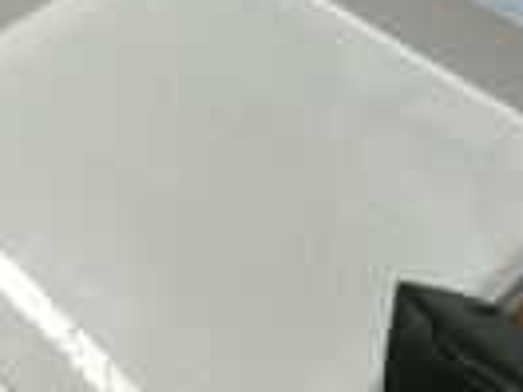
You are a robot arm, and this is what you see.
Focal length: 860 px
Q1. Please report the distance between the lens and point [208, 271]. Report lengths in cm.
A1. Roughly 18.7 cm.

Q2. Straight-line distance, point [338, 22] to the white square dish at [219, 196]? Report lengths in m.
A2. Roughly 0.063 m.

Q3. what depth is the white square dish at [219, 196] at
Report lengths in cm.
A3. Roughly 20.0 cm.

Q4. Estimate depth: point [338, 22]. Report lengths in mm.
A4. Roughly 236 mm.

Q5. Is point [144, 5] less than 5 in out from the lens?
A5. No.

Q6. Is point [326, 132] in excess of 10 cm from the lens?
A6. Yes.

